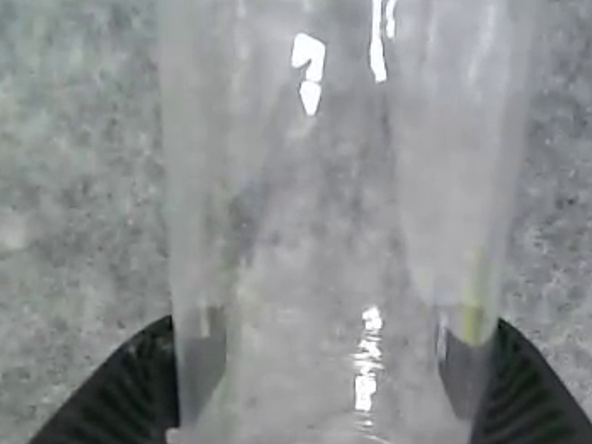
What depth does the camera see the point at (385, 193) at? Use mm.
135 millimetres
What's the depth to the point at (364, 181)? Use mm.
133 millimetres
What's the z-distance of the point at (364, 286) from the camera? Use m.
0.141 metres
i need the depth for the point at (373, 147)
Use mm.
131 millimetres
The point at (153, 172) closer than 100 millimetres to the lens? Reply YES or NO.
NO
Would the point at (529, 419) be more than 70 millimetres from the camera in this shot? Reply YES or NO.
YES
